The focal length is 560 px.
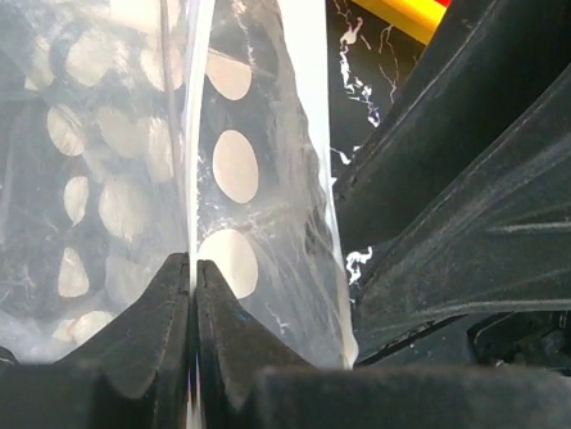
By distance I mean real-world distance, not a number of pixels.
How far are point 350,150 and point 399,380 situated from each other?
373mm

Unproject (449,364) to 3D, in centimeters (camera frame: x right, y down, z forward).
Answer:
(12.4, 11.5, 45.4)

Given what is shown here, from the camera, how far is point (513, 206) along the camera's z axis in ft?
0.434

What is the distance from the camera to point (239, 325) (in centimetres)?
9.5

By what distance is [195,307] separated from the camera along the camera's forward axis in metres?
0.107

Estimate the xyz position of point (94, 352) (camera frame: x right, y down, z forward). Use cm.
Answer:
(-2.9, 2.1, 8.0)

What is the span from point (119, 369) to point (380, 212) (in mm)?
103

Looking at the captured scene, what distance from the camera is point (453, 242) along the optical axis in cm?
13.3

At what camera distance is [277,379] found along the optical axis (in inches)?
1.32

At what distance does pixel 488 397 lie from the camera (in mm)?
34

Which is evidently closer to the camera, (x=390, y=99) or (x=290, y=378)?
(x=290, y=378)

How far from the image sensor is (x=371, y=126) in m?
0.405

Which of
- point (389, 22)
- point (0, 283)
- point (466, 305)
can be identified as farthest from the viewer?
point (389, 22)

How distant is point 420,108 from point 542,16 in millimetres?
35

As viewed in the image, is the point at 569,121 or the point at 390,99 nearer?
the point at 569,121

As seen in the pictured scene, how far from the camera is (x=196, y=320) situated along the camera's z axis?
0.102 metres

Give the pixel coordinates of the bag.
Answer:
(102,147)

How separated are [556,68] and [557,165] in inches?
1.45
